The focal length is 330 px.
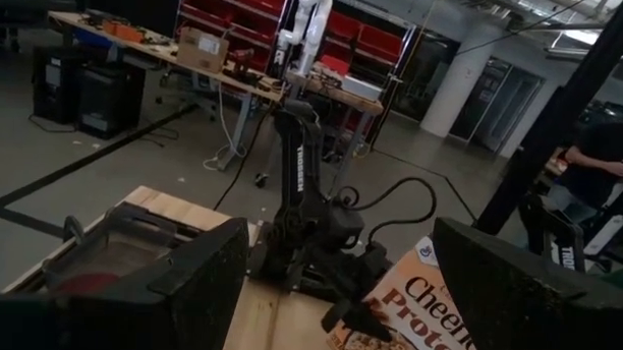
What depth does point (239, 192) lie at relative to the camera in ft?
9.147

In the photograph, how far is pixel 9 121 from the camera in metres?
2.525

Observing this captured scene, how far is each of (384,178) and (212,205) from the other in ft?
7.663

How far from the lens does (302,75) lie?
255.7 centimetres

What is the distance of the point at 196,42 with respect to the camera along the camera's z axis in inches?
101.63

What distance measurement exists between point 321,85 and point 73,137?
79.00 inches

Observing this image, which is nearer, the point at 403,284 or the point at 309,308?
the point at 403,284

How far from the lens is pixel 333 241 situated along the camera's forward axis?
1.803ft

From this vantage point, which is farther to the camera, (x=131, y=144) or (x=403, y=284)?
(x=131, y=144)

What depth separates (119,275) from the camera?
0.610m

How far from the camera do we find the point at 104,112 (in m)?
2.713

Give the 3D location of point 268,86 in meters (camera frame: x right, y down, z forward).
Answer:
(-0.370, -0.756, 2.842)

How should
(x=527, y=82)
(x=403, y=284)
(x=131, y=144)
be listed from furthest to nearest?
(x=527, y=82), (x=131, y=144), (x=403, y=284)

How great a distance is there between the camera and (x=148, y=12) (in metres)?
4.127

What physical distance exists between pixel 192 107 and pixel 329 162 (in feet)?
6.143

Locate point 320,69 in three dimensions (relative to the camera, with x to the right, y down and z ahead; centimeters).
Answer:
(7.4, -89.1, 279.3)

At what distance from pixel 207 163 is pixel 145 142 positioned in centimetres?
57.1
